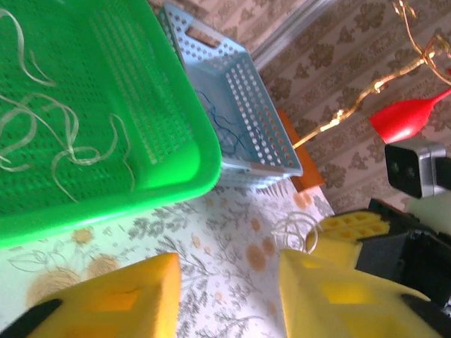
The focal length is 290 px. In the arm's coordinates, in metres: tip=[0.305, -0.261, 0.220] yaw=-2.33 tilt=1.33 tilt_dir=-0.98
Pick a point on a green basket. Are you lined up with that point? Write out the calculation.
Green basket: at (95, 36)
Spot straight below the gripper: below the picture
Error right in the picture ≈ -0.091 m
Error up in the picture ≈ 0.356 m
Picture right, in the arm's axes = (cos(yaw), sin(yaw)) = (cos(-2.33), sin(-2.33)) = (-0.688, -0.725)
Picture up, in the arm's axes = (-sin(yaw), cos(yaw)) = (0.725, -0.688)
Move = error right × picture right + error up × picture up = -0.091 × (-0.688, -0.725) + 0.356 × (0.725, -0.688) = (0.321, -0.179) m
Target = tip + move = (0.305, -0.261) + (0.321, -0.179) = (0.626, -0.440) m
Length of the move = √(0.321² + (-0.179)²) = 0.368 m
Lined up (within 0.02 m)? 0.368 ≥ 0.02, so no
